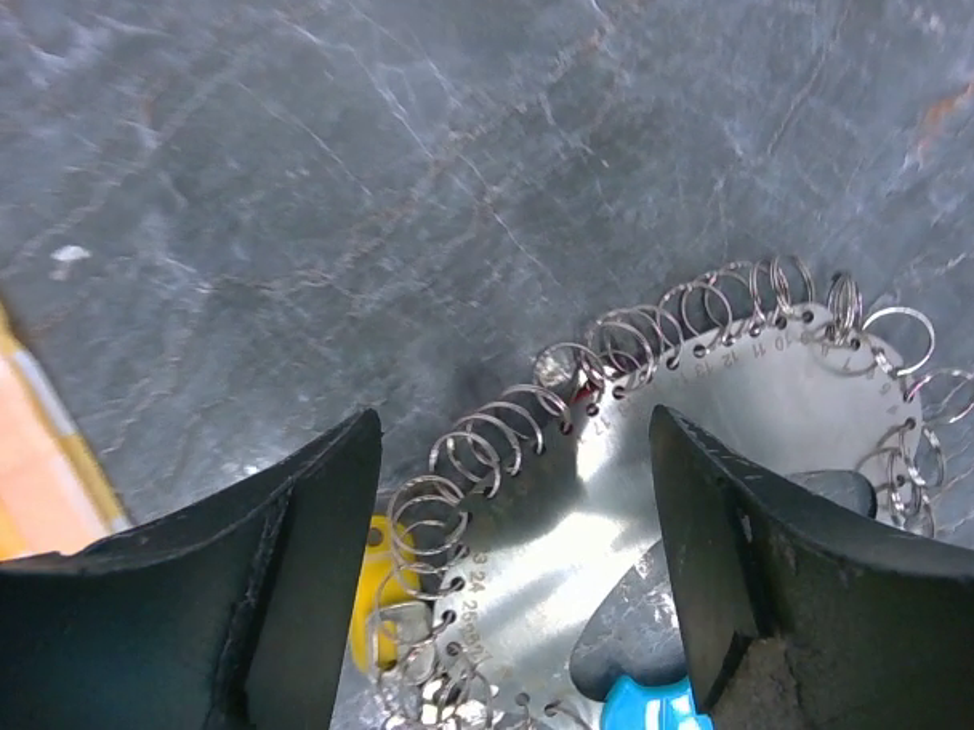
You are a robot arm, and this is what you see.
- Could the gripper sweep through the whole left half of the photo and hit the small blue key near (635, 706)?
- no
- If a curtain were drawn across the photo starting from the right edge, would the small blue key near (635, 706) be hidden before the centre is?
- yes
